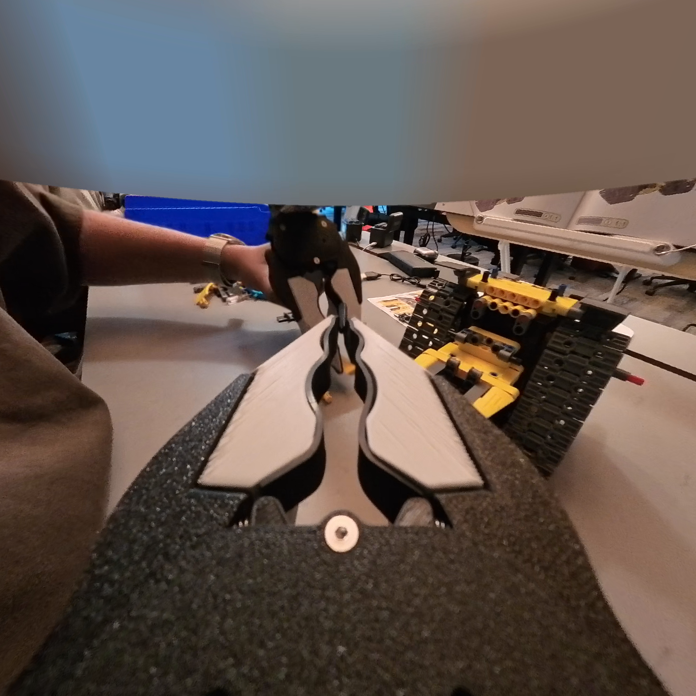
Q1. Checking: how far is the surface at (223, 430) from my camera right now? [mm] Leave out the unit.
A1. 76

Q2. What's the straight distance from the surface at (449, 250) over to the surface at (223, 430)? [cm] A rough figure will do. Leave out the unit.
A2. 441

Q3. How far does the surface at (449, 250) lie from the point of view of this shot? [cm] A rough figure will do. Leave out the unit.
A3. 402

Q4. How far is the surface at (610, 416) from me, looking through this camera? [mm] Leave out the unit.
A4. 285

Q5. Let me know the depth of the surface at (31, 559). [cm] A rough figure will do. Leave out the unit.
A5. 13

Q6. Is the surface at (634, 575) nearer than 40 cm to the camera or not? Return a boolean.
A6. True

